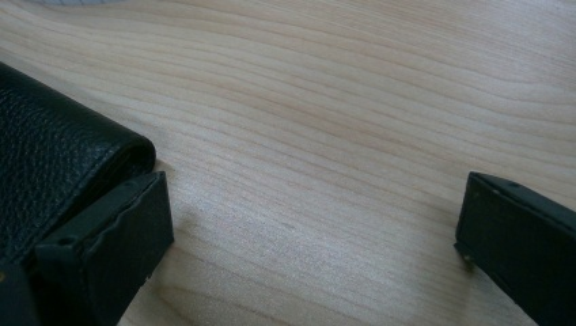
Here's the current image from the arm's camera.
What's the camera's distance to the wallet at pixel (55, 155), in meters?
0.085m.
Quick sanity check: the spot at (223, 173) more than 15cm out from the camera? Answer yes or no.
No.
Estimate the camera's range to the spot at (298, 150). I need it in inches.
4.3in.
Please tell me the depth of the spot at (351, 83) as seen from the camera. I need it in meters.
0.124m.
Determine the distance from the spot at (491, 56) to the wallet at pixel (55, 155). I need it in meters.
0.171m.
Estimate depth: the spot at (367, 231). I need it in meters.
0.096m.
